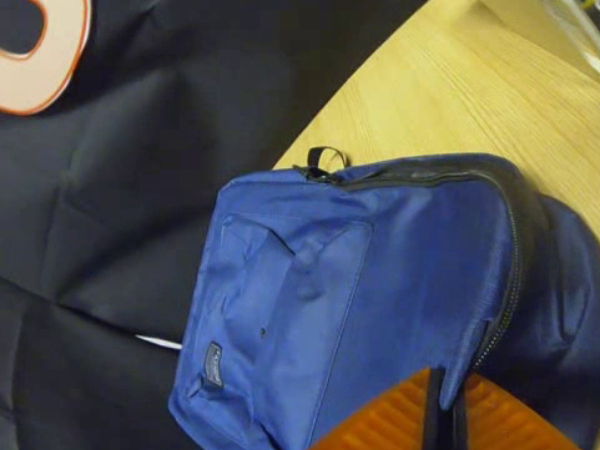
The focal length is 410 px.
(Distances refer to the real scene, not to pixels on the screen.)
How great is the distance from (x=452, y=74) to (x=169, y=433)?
907 millimetres

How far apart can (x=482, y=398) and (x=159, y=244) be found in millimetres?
738

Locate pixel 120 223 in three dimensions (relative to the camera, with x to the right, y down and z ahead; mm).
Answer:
(-345, 1, 702)

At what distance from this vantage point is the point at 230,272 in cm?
41.2

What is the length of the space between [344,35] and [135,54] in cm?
31.0

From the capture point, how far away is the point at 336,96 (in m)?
0.603

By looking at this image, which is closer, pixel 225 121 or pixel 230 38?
pixel 230 38

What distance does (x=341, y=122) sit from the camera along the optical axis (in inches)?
21.94

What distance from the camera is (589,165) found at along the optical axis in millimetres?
218

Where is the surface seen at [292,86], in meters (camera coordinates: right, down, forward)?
(-0.023, -0.242, 0.597)

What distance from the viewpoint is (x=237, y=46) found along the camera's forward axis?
0.517 metres

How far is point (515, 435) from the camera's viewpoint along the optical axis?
8.4cm

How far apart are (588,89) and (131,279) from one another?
85.3 cm

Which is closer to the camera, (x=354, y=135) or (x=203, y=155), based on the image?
(x=354, y=135)

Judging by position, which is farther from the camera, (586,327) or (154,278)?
(154,278)

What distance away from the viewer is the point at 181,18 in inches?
18.04

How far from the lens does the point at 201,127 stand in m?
0.621

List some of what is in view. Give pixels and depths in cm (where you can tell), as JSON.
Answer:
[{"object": "black cloth wall", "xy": [139, 62], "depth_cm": 49.9}, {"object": "blue schoolbag", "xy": [353, 299]}]
